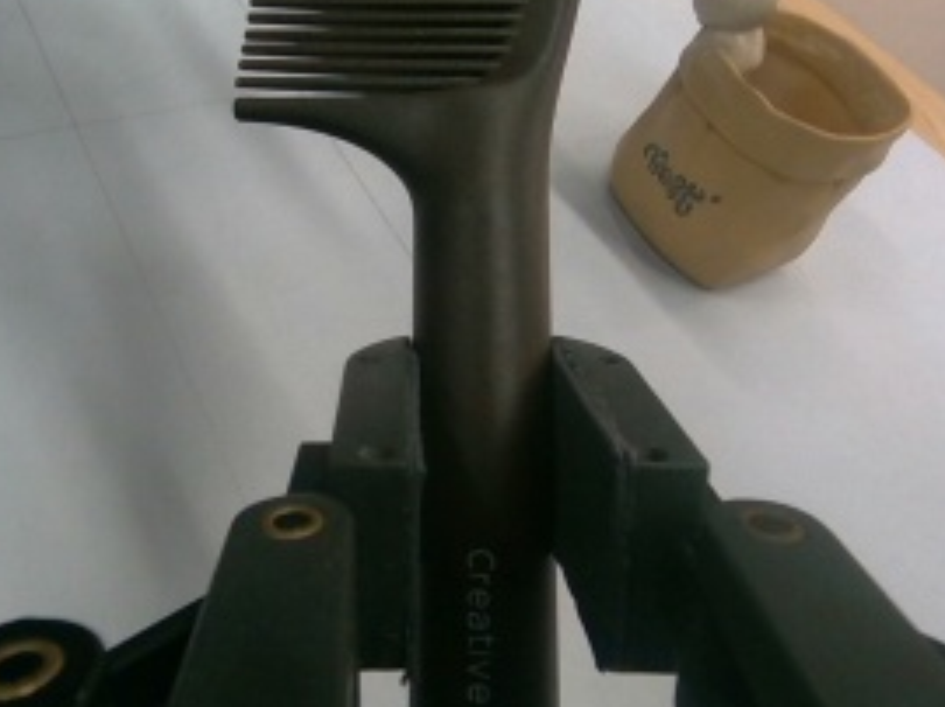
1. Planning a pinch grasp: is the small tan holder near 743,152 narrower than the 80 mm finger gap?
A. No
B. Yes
A
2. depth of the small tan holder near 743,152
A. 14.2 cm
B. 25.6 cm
B
